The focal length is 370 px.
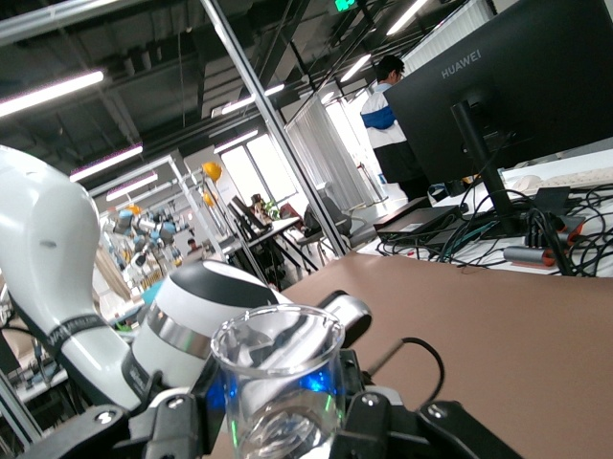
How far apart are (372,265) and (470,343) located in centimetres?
60.2

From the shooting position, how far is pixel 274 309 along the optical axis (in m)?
0.169

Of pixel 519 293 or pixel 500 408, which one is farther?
pixel 519 293

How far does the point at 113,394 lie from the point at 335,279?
0.933 metres

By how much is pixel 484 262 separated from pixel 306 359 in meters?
0.733

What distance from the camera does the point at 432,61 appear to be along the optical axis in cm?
90.6

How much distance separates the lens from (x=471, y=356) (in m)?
0.520

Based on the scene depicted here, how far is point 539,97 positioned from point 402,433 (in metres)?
0.867

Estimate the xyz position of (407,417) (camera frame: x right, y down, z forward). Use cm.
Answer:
(3.1, 5.8, 11.4)

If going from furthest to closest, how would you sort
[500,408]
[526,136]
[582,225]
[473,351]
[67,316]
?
1. [526,136]
2. [582,225]
3. [473,351]
4. [500,408]
5. [67,316]

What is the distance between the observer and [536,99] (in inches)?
30.30

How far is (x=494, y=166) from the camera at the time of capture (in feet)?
2.769

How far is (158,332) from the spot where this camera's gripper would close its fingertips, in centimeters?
13.5

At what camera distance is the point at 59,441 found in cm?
9.6

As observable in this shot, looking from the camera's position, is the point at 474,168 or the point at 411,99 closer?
the point at 474,168

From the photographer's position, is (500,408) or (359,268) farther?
(359,268)

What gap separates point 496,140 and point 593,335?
0.561 meters

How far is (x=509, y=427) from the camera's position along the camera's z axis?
1.262 feet

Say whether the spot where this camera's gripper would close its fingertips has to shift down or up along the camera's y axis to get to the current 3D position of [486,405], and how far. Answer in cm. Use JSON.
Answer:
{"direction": "down", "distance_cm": 14.4}

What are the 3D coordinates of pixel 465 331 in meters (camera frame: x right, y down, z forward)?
(0.249, 0.159, 0.584)

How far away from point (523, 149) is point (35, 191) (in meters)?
0.911

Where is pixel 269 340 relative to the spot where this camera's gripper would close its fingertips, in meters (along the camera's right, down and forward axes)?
(-0.007, -0.011, 0.000)

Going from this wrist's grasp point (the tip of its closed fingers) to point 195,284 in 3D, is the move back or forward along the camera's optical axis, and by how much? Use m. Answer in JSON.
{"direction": "forward", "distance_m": 0.094}

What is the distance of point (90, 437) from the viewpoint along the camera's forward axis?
97 mm

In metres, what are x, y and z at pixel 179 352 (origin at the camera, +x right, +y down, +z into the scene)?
(-0.088, 0.083, 0.252)

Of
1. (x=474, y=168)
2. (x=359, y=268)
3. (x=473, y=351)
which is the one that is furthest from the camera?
(x=359, y=268)

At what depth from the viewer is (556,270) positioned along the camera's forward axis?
24.71 inches
